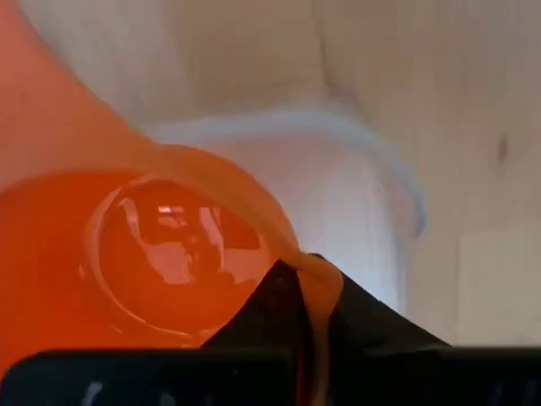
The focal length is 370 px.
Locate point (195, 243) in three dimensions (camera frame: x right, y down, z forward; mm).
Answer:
(-30, 16, 146)

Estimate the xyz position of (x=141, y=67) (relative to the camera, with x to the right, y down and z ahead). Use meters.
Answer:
(-0.049, -0.051, 0.138)

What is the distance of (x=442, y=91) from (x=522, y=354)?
11.2 cm

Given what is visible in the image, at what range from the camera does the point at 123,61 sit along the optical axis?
0.452 ft

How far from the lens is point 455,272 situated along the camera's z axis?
16.7 centimetres

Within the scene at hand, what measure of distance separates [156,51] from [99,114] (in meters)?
0.037

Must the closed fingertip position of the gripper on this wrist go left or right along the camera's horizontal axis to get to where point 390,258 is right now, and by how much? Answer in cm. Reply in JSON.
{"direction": "right", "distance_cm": 4.4}

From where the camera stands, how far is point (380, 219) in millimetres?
157

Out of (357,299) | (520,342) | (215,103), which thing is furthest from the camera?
(520,342)

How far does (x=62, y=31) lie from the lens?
0.135 m

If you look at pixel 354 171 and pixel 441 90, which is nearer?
pixel 441 90

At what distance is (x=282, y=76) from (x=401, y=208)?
73 millimetres

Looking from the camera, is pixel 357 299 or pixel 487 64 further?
pixel 487 64

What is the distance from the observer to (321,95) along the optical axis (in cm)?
13.3

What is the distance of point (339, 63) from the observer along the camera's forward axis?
4.98 inches

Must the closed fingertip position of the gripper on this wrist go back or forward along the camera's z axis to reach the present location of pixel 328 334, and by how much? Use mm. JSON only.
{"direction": "back", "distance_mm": 31}

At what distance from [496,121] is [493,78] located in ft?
0.052

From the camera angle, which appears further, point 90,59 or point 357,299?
point 90,59

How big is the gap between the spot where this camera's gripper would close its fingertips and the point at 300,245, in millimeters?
62

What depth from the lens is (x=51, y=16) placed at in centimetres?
13.3

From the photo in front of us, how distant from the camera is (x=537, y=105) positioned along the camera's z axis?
0.406 feet

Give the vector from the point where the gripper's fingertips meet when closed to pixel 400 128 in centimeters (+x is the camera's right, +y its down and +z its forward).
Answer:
(3.7, -4.8, 2.6)

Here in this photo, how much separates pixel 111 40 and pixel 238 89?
0.163 ft

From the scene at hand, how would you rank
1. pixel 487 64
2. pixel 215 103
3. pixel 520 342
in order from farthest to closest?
1. pixel 520 342
2. pixel 215 103
3. pixel 487 64

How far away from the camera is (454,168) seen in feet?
0.461

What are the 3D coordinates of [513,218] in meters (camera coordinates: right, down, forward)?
(0.100, 0.006, 0.148)

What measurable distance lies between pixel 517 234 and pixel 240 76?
13.1cm
